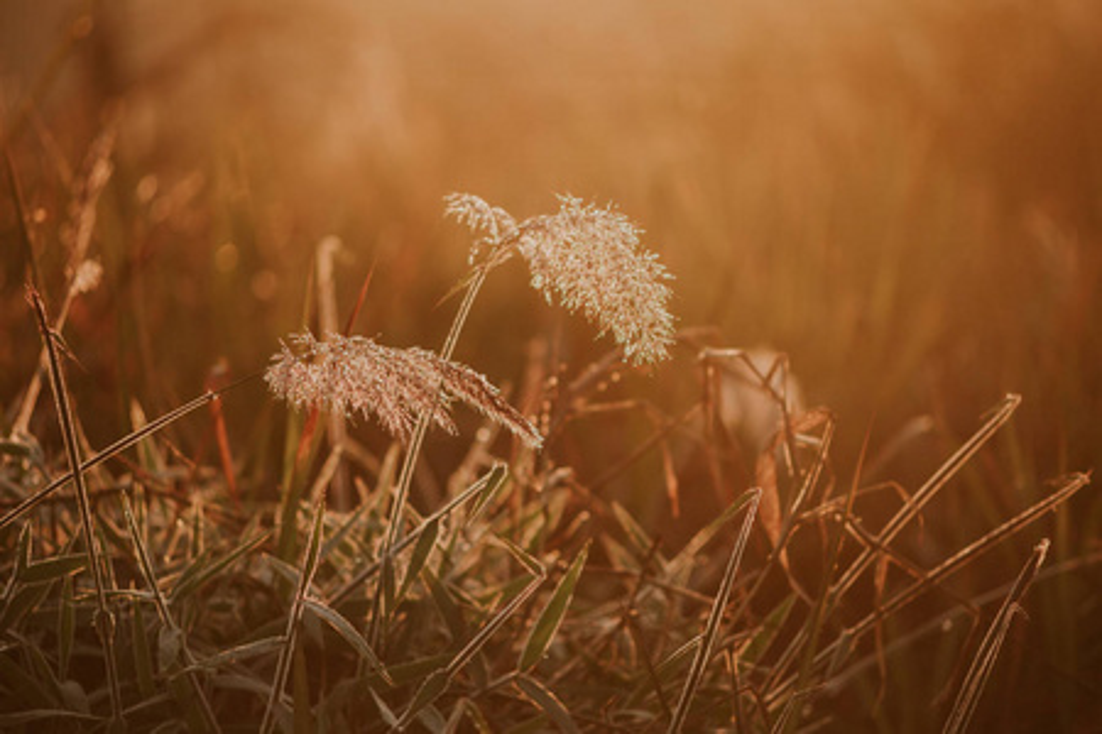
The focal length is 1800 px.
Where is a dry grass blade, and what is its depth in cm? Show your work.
Pixel: (86, 510)
Endpoints: (33, 289), (121, 720)
Apparent size = √((121 − 33)² + (720 − 289)²) = 440 px
Physical size ≈ 27.2 cm
Depth = focal length × physical size / apparent size = 1800 × 27.2 / 440 = 111.3 cm
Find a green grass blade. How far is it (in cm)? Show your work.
Pixel: (552, 615)
Endpoints: (522, 671), (588, 544)
Apparent size = √((588 − 522)² + (671 − 544)²) = 143 px
Physical size ≈ 9.7 cm
Depth = focal length × physical size / apparent size = 1800 × 9.7 / 143 = 122.1 cm
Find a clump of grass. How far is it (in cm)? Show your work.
Pixel: (385, 385)
Endpoints: (268, 368), (537, 431)
Apparent size = √((537 − 268)² + (431 − 368)²) = 276 px
Physical size ≈ 15.6 cm
Depth = focal length × physical size / apparent size = 1800 × 15.6 / 276 = 101.7 cm
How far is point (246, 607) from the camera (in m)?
1.354
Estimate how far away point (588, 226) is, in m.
1.068
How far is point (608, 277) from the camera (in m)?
1.062
